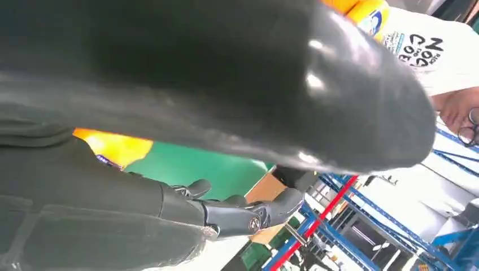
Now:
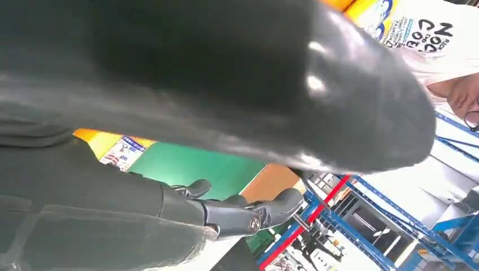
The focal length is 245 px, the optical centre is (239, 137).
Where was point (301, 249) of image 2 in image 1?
[299, 264]
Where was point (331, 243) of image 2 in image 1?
[329, 258]
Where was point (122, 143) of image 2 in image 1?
hidden
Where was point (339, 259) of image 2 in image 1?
out of view
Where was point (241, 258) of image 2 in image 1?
out of view
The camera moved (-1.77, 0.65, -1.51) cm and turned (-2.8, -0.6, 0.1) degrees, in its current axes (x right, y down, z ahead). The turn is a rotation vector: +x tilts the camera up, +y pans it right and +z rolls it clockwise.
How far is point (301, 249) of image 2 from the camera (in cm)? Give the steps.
Same point in image 1: (299, 264)
Lens distortion: small
Corrected for the turn = (299, 264) rotated by (2.8, 0.6, -0.1) degrees = (300, 249)
Disparity in x = 300 - 301 = -1 px, too small to triangulate
Estimated depth ≈ 331.7 cm
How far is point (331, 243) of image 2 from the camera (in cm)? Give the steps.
Same point in image 1: (329, 258)
Lens distortion: small
Corrected for the turn = (329, 258) rotated by (2.8, 0.6, -0.1) degrees = (330, 244)
Disparity in x = 330 - 331 = -1 px, too small to triangulate
Estimated depth ≈ 323.0 cm
